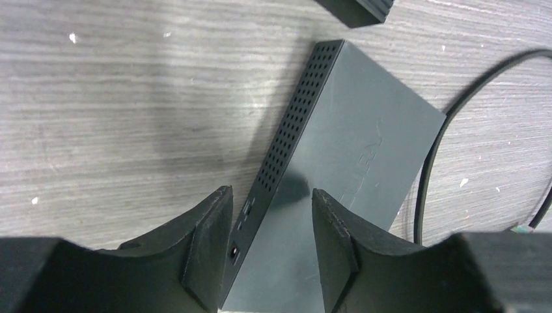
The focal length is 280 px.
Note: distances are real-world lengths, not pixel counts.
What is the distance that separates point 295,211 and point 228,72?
3.16 inches

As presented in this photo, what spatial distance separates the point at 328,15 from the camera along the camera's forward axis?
0.515ft

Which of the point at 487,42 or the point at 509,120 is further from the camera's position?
the point at 509,120

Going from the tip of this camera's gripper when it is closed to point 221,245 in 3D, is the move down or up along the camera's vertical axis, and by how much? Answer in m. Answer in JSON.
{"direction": "down", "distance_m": 0.019}

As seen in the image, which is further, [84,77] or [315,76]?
[315,76]

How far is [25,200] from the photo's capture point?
12.2 cm

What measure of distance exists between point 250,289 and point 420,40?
19.2 cm

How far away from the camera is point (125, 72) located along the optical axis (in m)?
0.124

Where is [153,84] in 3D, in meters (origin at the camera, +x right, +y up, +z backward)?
(-0.057, 0.034, -0.130)

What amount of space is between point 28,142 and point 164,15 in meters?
0.079

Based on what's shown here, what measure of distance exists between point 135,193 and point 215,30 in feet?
0.293

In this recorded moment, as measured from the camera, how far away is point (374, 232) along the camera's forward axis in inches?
3.34

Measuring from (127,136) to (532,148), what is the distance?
385 millimetres

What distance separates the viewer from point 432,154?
0.745 ft

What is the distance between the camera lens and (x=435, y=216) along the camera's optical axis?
0.258m

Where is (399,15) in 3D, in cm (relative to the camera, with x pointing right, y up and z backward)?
(7.8, 9.1, -17.7)

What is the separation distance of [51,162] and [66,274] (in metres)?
0.113

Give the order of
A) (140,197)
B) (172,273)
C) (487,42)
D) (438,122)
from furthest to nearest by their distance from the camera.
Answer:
(487,42) → (438,122) → (140,197) → (172,273)

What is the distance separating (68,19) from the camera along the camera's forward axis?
11.1 centimetres

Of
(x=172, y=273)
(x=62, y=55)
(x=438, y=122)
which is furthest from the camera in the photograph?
(x=438, y=122)

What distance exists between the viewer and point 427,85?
0.205 meters

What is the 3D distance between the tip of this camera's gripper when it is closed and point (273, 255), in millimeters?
35

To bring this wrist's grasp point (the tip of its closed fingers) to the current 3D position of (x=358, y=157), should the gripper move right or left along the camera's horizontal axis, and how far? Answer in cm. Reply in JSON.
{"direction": "right", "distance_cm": 4.9}

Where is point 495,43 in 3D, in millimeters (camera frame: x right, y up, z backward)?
(177, 92, -224)

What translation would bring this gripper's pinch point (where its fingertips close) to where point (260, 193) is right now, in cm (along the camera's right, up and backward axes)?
(-0.6, -0.2, -0.5)

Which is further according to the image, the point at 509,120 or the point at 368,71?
the point at 509,120

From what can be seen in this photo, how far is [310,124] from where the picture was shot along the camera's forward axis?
0.461 feet
